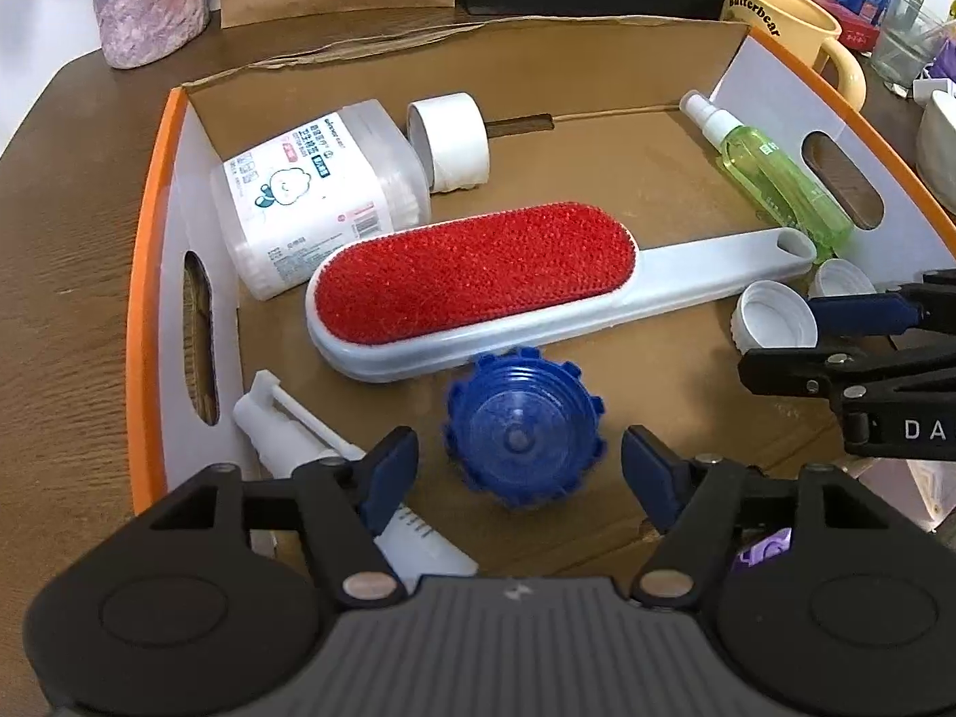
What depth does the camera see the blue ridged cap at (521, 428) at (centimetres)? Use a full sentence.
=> The blue ridged cap at (521, 428) has a depth from the camera of 15.0 centimetres.
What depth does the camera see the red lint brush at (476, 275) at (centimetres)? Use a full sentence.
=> The red lint brush at (476, 275) has a depth from the camera of 18.2 centimetres.
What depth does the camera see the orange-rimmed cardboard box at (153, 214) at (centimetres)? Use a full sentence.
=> The orange-rimmed cardboard box at (153, 214) has a depth from the camera of 13.3 centimetres.
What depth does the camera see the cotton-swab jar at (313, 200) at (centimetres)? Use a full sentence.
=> The cotton-swab jar at (313, 200) has a depth from the camera of 17.5 centimetres.
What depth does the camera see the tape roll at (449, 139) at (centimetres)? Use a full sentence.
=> The tape roll at (449, 139) has a depth from the camera of 20.6 centimetres.
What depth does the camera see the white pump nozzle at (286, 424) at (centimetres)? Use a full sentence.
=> The white pump nozzle at (286, 424) has a depth from the camera of 15.0 centimetres.
